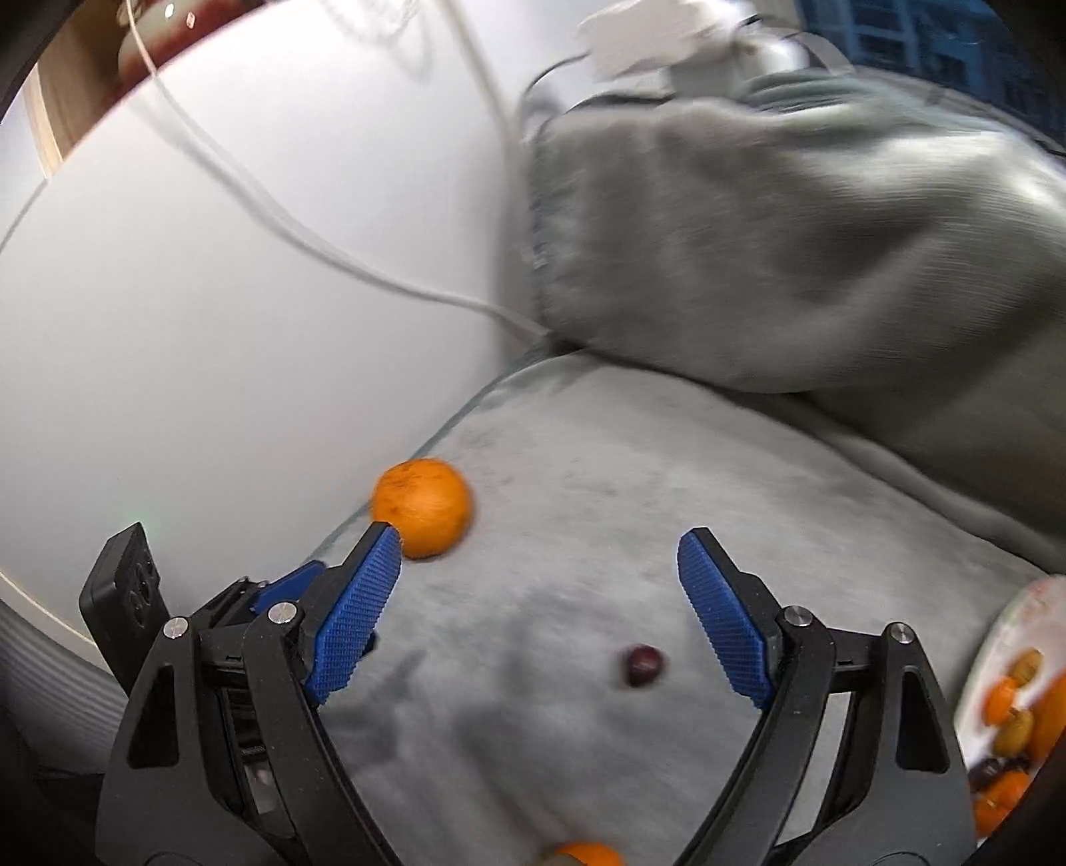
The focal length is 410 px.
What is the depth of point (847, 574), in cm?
16.4
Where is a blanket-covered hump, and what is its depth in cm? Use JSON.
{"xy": [841, 242], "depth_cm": 13.4}
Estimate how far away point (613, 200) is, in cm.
23.8
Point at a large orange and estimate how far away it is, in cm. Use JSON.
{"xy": [424, 497], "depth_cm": 25.0}
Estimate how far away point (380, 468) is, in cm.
34.1
